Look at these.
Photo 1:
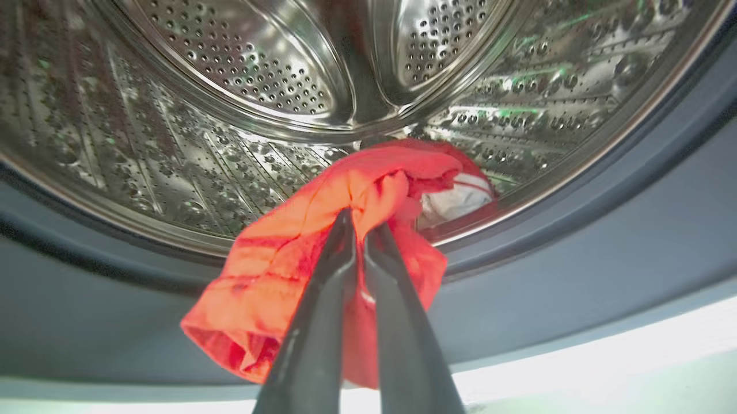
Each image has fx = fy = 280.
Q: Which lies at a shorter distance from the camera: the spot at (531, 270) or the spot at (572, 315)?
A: Going with the spot at (572, 315).
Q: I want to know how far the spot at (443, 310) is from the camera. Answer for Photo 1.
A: Close to 0.211 m.
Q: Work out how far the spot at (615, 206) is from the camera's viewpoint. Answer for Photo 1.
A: The camera is 0.165 m from the spot at (615, 206).
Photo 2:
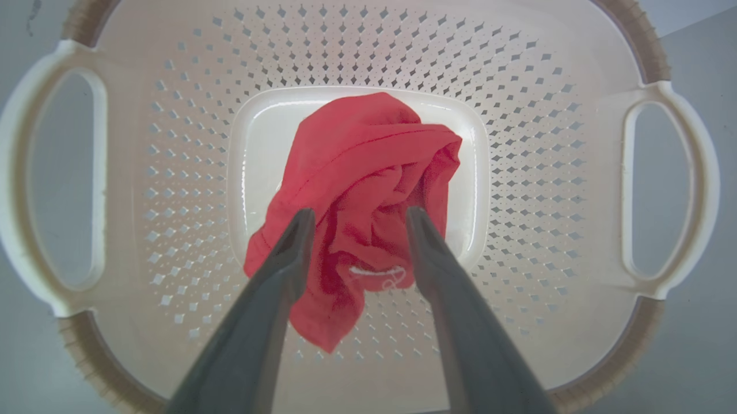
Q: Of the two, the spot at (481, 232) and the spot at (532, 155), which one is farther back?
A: The spot at (481, 232) sits farther back.
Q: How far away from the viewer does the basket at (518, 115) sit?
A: 0.248 m or so.
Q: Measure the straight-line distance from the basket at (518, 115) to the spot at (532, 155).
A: ~0.038 m
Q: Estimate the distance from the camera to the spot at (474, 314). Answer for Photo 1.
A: It's about 0.200 m away.
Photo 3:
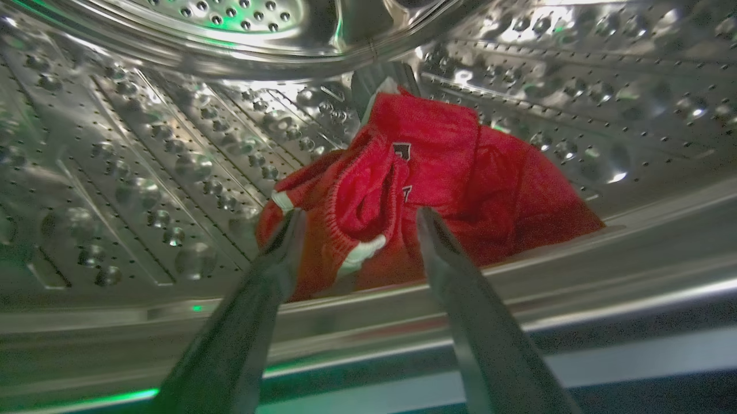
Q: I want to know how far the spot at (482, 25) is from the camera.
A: The spot at (482, 25) sits about 0.277 m away.
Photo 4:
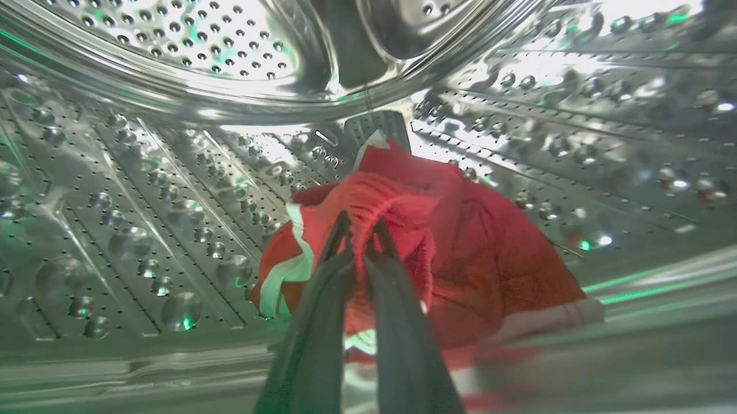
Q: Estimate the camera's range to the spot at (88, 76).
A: About 0.231 m.
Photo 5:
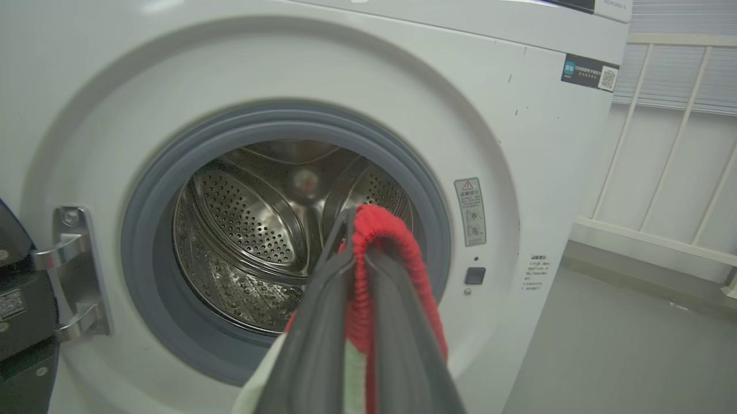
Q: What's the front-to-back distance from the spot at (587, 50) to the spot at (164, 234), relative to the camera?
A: My estimate is 0.044 m.
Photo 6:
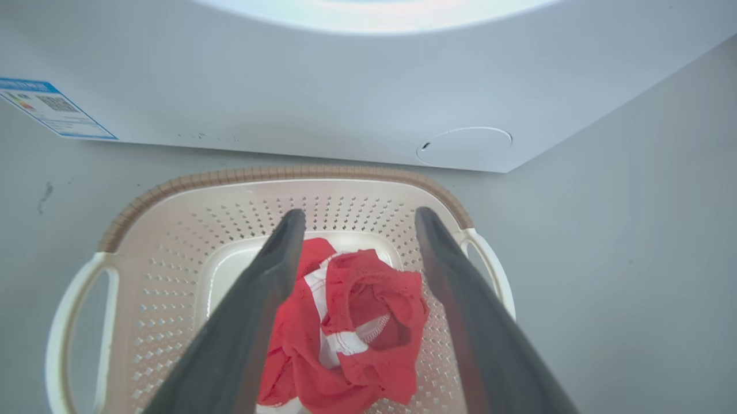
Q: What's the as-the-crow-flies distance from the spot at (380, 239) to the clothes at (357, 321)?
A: Somewhere around 0.133 m.
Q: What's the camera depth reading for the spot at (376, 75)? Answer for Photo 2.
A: About 0.248 m.
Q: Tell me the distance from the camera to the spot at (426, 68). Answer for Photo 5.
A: The spot at (426, 68) sits about 0.239 m away.
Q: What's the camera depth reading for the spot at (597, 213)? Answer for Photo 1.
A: Around 0.174 m.
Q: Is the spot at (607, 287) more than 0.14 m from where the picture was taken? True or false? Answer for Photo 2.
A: True
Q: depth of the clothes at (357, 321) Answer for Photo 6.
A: Roughly 0.253 m.
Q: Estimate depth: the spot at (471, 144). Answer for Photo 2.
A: Its depth is about 0.293 m.
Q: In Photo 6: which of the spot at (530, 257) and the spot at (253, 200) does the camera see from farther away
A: I'd go with the spot at (530, 257).
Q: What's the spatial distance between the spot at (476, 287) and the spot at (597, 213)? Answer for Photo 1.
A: ~0.093 m
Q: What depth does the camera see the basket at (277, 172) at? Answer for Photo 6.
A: 0.241 m.
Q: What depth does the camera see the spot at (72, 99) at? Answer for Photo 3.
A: 0.206 m from the camera.
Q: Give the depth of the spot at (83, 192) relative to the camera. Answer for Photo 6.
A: Around 0.347 m.
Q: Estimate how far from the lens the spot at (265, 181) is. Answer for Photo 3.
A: Looks like 0.238 m.
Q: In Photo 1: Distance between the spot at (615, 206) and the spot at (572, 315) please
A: That's roughly 0.071 m.
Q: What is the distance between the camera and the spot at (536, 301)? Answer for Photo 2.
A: Roughly 0.213 m.
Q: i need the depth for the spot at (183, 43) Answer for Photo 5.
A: Maybe 0.214 m.
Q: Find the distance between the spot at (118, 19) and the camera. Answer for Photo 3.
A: About 0.223 m from the camera.
